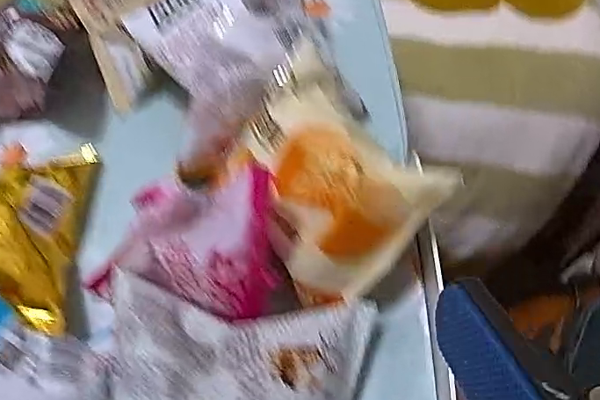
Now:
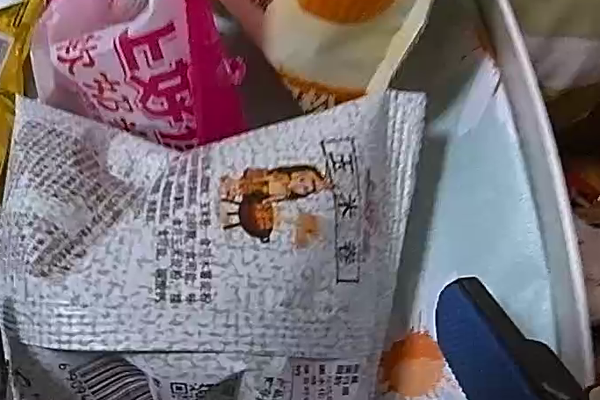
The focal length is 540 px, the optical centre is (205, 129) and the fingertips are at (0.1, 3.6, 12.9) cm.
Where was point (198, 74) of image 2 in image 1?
[250, 280]
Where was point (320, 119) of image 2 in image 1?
[317, 316]
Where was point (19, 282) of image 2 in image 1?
out of view
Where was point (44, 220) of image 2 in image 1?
[166, 364]
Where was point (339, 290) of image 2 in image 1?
out of view
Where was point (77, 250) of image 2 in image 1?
[190, 384]
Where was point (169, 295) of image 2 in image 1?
out of view
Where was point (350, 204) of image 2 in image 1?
[332, 369]
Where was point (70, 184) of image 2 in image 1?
[176, 342]
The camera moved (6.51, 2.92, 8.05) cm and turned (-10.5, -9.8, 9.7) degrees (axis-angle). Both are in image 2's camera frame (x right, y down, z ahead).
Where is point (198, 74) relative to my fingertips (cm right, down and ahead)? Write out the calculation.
Match in image 1: (250, 280)
Lens distortion: small
Without the rotation = (250, 280) rotated by (10.5, 9.8, -9.7) degrees = (359, 163)
Parallax in x = 359 - 198 = 161 px
Pixels from centre = 359 - 205 = 154 px
Depth = (focal length * move right - pixels from centre * move ahead) / parallax = (540 * 6.51 - 154 * 8.05) / 161 = (3515.4 - 1239.7) / 161 = 2275.7 / 161 = 14.1 cm
Right of the camera = (x - centre x) * depth / focal length = (198 - 205) * 14.1 / 540 = -0.2 cm
Down from the camera = (y - centre y) * depth / focal length = (74 - 129) * 14.1 / 540 = -1.4 cm
From the fingertips = (right, down, depth) - fingertips = (-0.2, -1.4, 14.1) - (0.1, 3.6, 12.9) = (-0.3, -5.0, 1.2) cm
If I closed now, would that point be between the fingertips? no
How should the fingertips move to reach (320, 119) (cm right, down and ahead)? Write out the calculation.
Match in image 1: (317, 316)
Lens distortion: too large to triangulate
Depth: about 12.6 cm
Right of the camera = (x - centre x) * depth / focal length = (320 - 205) * 12.6 / 540 = 2.7 cm
Down from the camera = (y - centre y) * depth / focal length = (119 - 129) * 12.6 / 540 = -0.2 cm
From the fingertips = (right, down, depth) - fingertips = (2.7, -0.2, 12.6) - (0.1, 3.6, 12.9) = (2.6, -3.8, -0.3) cm
If I closed now, would that point be between the fingertips? no
